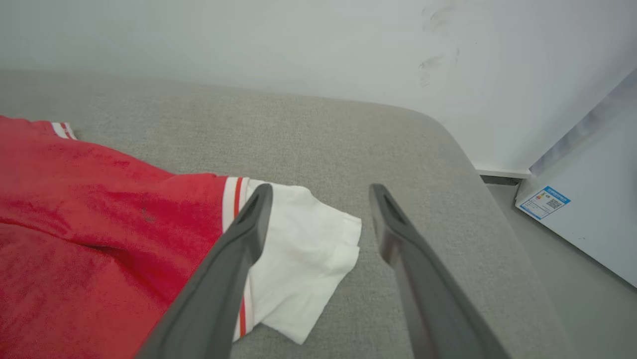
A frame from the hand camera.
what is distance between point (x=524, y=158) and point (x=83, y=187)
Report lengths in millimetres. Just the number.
1016
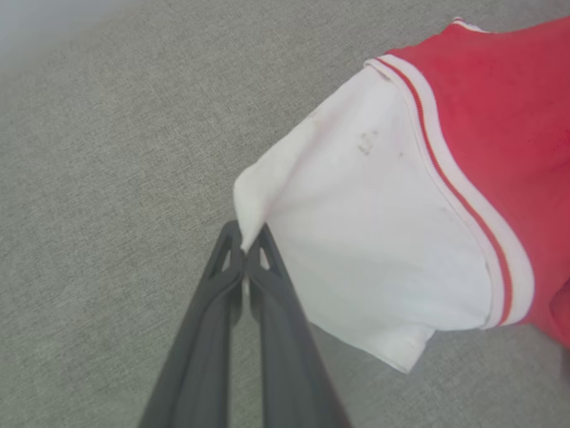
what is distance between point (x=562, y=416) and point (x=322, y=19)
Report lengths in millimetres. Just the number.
272
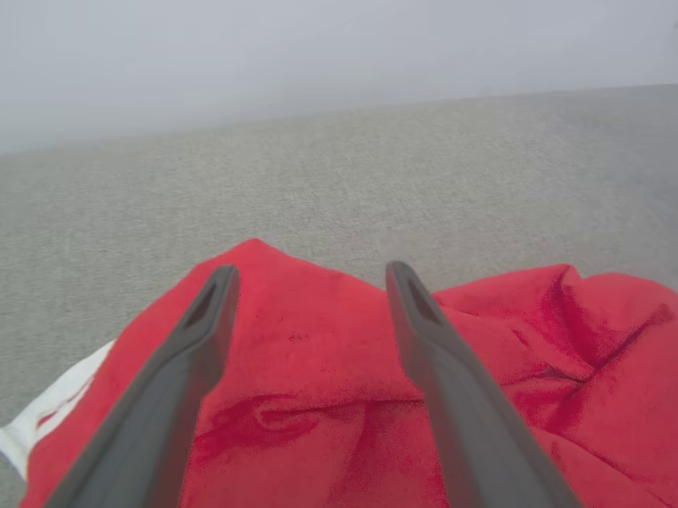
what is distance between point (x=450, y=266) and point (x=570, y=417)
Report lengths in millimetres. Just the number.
108
